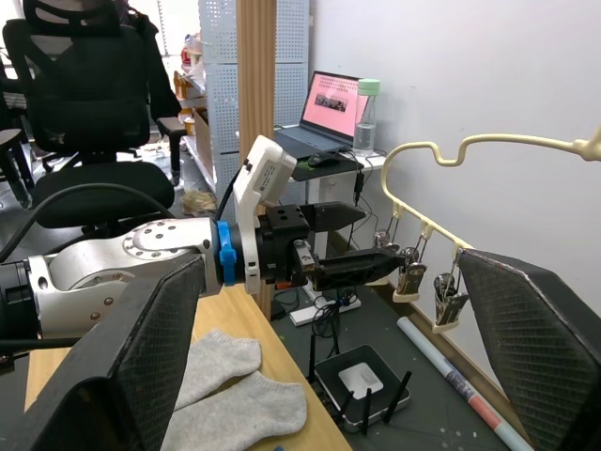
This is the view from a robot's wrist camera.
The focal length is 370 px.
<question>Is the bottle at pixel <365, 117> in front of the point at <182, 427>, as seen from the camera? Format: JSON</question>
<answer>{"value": false}</answer>
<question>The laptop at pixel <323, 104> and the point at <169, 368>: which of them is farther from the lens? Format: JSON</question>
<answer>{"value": "laptop at pixel <323, 104>"}</answer>
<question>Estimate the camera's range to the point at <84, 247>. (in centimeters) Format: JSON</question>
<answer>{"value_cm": 24.7}</answer>
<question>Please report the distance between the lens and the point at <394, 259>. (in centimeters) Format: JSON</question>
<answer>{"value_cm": 28.8}</answer>
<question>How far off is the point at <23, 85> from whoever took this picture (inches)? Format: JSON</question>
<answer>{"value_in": 52.7}</answer>
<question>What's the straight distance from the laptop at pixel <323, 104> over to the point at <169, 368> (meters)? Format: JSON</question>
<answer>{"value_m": 1.525}</answer>
